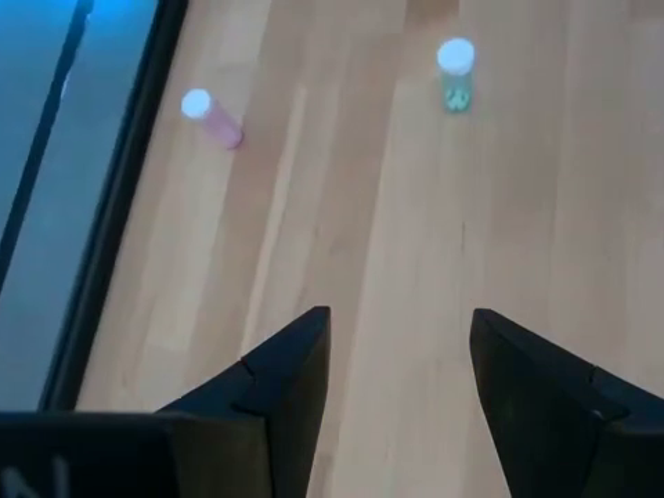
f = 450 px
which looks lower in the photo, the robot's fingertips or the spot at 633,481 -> the spot at 633,481
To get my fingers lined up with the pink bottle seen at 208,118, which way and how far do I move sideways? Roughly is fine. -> left by 14 centimetres
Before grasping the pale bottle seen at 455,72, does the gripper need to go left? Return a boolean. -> false
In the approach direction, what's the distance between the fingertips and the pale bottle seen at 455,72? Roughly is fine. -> 25 centimetres
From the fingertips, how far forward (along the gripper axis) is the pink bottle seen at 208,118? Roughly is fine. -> 29 centimetres
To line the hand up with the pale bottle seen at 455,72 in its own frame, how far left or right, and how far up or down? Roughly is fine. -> right by 6 centimetres, then up by 7 centimetres
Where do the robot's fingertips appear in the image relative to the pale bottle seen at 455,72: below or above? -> below
